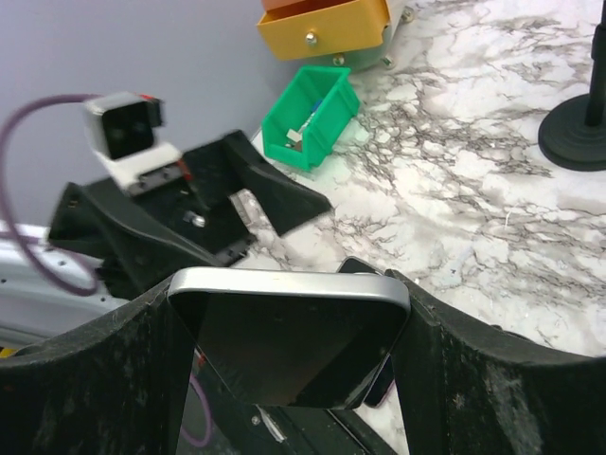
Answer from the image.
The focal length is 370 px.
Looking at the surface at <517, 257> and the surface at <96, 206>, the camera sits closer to the surface at <96, 206>.
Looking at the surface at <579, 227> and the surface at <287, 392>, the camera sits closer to the surface at <287, 392>.
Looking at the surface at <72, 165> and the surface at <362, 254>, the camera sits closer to the surface at <362, 254>.
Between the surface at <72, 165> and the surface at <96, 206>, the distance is 51.0 centimetres.
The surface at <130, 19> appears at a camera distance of 61.6 centimetres.
